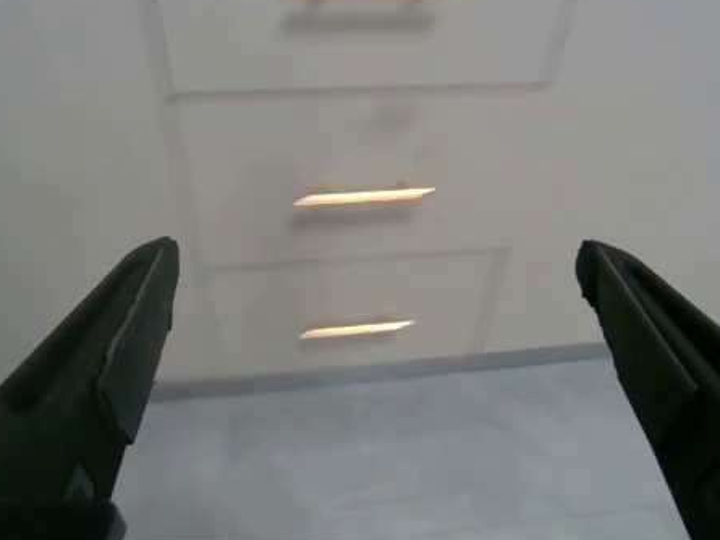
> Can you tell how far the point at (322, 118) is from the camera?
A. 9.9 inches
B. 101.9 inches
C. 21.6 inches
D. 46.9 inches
C. 21.6 inches
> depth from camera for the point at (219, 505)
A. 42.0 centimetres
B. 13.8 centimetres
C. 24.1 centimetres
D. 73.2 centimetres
D. 73.2 centimetres
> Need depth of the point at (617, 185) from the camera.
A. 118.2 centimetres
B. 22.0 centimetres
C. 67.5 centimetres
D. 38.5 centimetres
C. 67.5 centimetres
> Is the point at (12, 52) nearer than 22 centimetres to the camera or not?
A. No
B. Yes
A. No
